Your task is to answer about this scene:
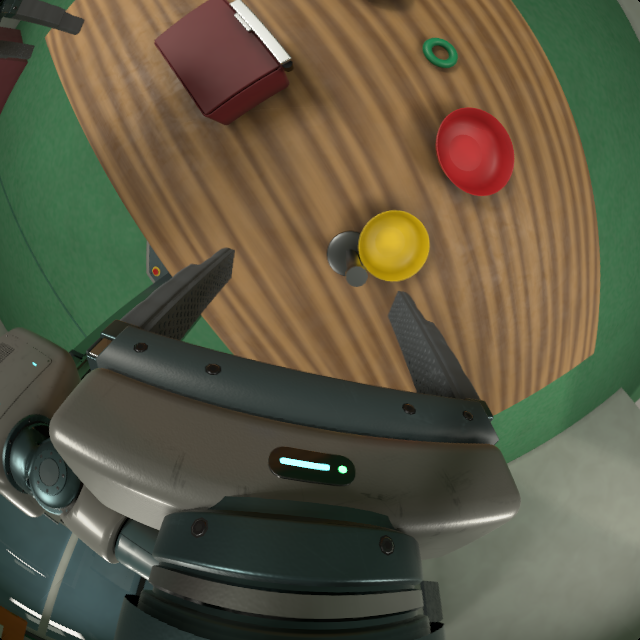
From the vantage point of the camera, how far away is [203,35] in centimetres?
22.4

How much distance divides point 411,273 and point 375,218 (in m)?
0.12

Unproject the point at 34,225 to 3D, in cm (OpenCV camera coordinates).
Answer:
(-226.6, -75.0, 119.8)

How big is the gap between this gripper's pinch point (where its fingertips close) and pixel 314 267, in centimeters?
31.7

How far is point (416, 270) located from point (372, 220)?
121 millimetres

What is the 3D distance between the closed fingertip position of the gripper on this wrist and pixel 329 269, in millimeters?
318

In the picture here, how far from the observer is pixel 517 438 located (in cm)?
214.9

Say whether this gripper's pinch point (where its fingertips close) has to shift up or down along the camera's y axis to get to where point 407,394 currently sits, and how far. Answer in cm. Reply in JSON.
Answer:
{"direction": "down", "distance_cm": 5.2}

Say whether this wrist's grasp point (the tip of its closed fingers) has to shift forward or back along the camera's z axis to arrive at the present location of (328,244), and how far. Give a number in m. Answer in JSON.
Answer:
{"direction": "forward", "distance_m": 0.286}

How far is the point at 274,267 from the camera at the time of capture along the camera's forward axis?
0.52 m

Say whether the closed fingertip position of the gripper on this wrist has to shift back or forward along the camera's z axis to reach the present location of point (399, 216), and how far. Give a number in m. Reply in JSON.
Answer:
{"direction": "forward", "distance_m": 0.236}

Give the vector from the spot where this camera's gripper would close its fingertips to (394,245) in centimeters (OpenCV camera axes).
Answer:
(14.3, -11.0, 27.4)

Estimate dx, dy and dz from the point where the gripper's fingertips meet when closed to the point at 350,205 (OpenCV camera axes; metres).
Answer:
(0.059, -0.176, 0.249)

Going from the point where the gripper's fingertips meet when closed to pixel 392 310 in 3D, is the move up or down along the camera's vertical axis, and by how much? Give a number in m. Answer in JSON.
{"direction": "down", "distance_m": 0.021}

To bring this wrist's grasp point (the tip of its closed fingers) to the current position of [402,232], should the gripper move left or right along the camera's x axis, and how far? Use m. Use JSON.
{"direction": "right", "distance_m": 0.156}

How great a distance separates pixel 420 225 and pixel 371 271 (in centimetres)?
12.0

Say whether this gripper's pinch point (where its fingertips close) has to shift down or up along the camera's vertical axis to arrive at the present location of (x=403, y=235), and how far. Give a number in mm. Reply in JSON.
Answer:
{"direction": "up", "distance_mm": 128}

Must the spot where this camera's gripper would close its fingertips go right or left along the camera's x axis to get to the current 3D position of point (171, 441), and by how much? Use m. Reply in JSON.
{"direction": "left", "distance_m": 0.027}

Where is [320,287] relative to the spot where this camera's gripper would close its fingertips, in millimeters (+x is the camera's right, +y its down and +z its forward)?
(5, -36, 328)

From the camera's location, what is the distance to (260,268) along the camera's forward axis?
0.52m
